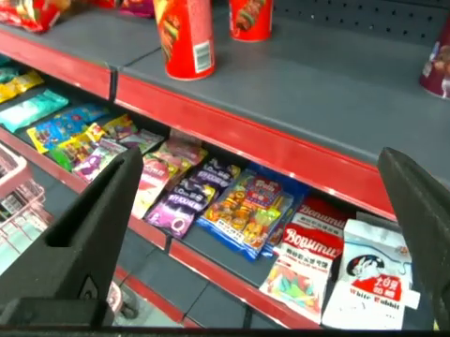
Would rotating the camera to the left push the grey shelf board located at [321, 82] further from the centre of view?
yes
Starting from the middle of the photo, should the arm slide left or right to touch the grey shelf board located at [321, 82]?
right
